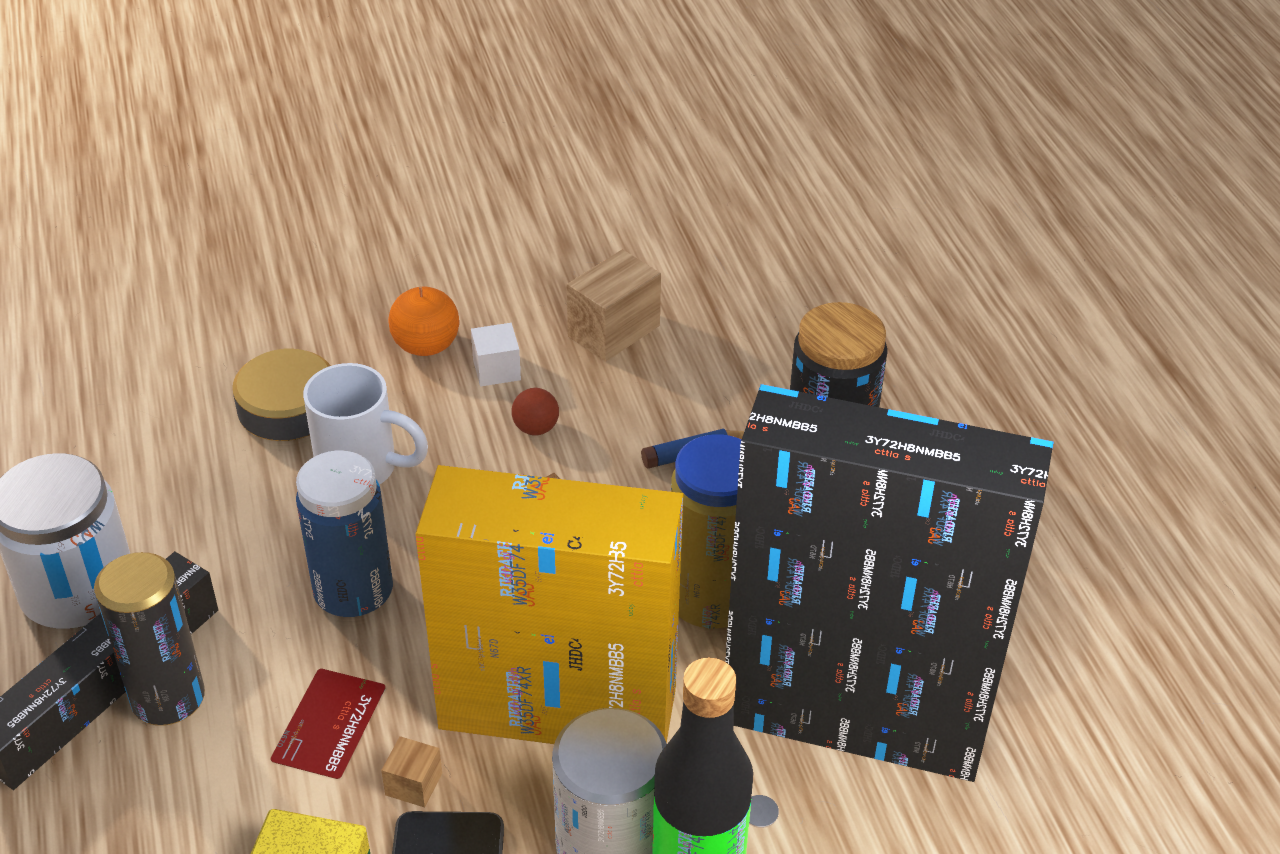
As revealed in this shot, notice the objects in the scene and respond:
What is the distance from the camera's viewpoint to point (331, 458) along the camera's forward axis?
50.09 inches

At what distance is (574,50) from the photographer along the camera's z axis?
190.0cm

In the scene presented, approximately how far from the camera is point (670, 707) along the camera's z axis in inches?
49.11

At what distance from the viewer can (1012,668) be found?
130.1 cm

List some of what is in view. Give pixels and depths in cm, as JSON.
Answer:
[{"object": "can", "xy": [276, 393], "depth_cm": 145.5}, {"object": "ball", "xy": [535, 411], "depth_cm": 144.5}]

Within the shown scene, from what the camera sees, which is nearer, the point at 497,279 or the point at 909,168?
the point at 497,279

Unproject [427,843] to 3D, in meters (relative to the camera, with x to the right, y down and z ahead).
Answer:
(-0.143, 0.280, 1.179)

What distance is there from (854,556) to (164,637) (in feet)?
1.545

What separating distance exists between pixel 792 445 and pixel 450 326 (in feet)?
1.745

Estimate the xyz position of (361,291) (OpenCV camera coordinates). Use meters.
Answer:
(-0.255, -0.124, 1.605)

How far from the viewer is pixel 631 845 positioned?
1125 millimetres

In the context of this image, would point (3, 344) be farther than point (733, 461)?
Yes

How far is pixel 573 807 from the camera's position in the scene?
3.622 ft

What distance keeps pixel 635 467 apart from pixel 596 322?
0.146 metres

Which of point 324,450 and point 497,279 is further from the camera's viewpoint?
point 497,279

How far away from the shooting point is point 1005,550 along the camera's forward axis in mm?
1064

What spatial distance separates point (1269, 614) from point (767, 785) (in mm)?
423

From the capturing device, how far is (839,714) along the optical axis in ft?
3.994
